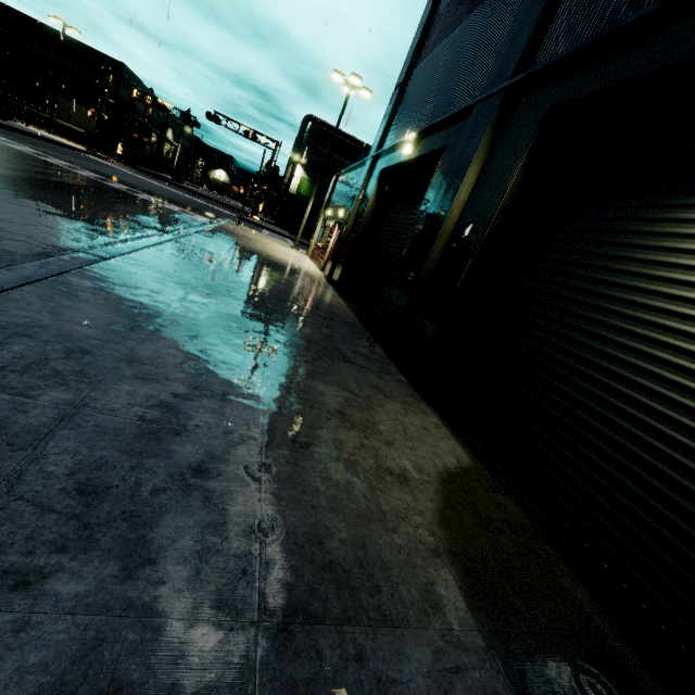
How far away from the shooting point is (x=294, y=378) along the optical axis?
4.04 meters

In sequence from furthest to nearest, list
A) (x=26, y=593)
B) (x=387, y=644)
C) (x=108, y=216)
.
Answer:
(x=108, y=216)
(x=387, y=644)
(x=26, y=593)

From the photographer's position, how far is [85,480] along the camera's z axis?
71.9 inches

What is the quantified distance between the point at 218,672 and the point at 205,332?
11.4 ft

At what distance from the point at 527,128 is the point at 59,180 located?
14955mm

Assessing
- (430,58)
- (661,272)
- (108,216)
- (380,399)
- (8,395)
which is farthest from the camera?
(430,58)

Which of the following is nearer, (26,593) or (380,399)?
(26,593)

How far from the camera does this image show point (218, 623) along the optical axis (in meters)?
1.46

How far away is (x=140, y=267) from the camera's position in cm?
566

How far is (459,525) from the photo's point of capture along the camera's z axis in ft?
8.94

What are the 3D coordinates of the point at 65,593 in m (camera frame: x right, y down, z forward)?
(-1.10, 0.96, 1.35)

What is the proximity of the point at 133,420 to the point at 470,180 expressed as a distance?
6.24m

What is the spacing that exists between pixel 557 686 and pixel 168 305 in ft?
16.4

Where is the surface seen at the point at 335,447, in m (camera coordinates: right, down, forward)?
(-0.11, 0.88, 3.04)

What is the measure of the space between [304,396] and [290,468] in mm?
1210

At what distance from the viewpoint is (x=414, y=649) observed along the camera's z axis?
1685 mm

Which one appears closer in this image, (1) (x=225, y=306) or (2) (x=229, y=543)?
(2) (x=229, y=543)

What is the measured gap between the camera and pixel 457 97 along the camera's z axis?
26.1 feet

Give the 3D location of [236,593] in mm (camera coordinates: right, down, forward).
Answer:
(-513, 1134, 1602)

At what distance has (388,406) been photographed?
436 centimetres

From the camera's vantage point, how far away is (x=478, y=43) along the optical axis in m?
7.78

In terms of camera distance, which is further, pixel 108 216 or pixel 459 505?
pixel 108 216

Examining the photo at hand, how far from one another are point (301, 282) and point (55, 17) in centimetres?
4272
